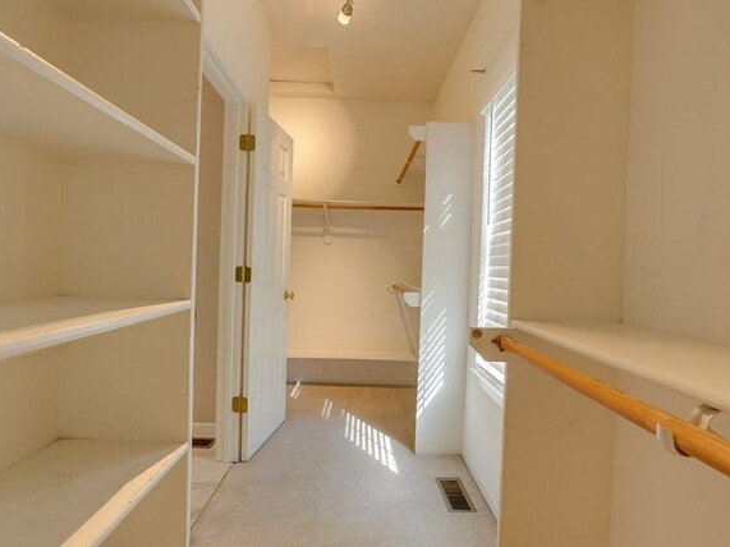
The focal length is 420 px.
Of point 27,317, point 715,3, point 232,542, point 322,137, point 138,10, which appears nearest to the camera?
point 27,317

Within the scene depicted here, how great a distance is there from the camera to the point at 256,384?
240 cm

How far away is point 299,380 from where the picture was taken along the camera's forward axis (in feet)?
12.9

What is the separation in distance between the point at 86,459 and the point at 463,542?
144 centimetres

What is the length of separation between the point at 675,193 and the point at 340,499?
1824mm

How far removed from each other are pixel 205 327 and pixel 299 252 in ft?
4.68

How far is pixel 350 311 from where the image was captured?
156 inches

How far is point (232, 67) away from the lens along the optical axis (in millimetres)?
2083

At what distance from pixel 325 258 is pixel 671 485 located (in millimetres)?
3252

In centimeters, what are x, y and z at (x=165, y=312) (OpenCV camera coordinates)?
(-47, 9, 99)

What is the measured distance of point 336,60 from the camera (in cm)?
320

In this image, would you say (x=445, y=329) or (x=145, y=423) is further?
(x=445, y=329)

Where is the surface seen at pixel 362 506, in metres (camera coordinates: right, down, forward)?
(-0.01, 1.08, 1.94)

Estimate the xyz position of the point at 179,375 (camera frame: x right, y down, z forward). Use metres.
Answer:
(-0.50, 0.27, 1.13)

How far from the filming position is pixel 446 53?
3.03m

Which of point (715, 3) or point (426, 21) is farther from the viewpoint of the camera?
point (426, 21)

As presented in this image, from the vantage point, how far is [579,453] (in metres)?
1.13

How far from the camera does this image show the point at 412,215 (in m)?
3.95

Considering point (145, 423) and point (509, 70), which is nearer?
point (145, 423)

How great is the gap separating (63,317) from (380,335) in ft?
10.9

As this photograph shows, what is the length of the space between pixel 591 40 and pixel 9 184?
147 cm

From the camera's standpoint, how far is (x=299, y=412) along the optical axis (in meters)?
3.16

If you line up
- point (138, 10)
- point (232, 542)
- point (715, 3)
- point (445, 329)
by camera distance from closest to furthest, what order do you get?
point (715, 3) → point (138, 10) → point (232, 542) → point (445, 329)
